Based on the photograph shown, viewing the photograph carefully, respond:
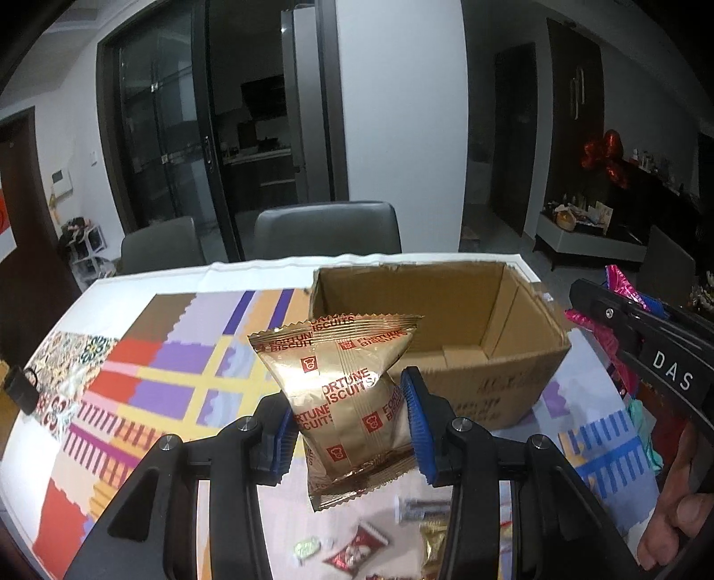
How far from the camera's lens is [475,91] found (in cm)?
234.9

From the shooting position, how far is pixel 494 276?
0.303m

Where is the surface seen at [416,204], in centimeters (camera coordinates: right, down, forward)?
(31.4, -49.6, 129.0)

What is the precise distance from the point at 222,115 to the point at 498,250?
11.828 ft

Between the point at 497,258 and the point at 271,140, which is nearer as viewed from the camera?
the point at 497,258

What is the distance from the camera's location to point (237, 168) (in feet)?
9.460

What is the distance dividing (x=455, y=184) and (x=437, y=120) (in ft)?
1.098

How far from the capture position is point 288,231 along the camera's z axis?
661 millimetres

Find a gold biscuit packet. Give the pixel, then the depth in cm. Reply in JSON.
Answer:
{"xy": [348, 397], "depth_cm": 8.4}

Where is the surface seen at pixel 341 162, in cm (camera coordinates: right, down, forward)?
(-6.0, -66.6, 117.3)

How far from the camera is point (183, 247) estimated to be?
2.410 feet

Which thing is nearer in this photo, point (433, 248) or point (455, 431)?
point (455, 431)

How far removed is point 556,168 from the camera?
1.660 m

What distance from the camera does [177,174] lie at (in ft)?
4.178

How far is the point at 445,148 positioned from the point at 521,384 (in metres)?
1.242

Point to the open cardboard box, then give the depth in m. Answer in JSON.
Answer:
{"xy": [527, 321], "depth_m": 0.259}

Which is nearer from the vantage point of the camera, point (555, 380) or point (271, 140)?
point (555, 380)

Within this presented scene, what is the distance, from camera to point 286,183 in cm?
301.0

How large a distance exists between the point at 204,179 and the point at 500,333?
5.388 ft
